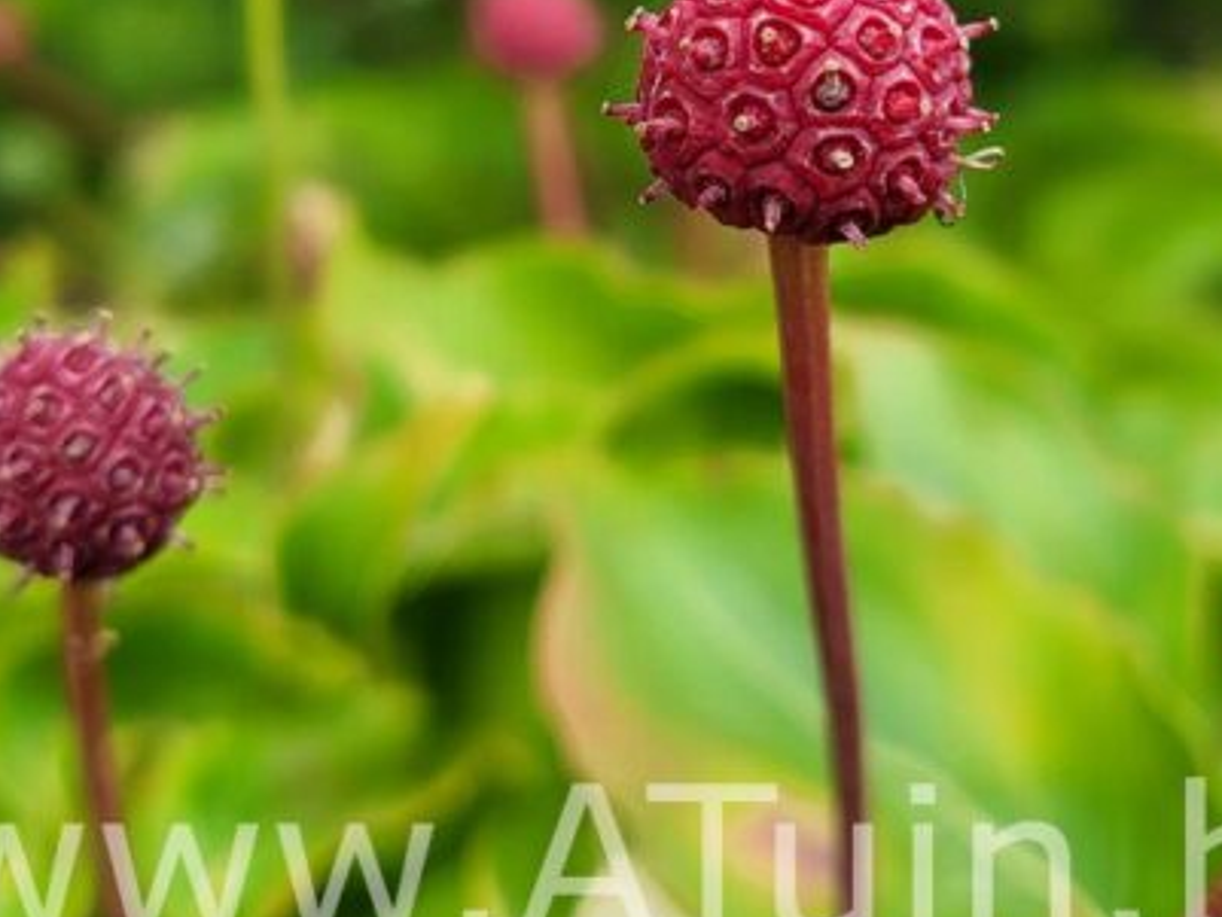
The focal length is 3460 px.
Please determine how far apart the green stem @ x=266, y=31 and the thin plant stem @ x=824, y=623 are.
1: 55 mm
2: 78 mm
2
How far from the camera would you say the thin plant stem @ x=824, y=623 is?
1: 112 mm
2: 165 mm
2
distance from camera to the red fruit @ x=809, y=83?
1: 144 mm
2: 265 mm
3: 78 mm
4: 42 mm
1
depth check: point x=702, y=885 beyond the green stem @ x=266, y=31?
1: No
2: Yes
1
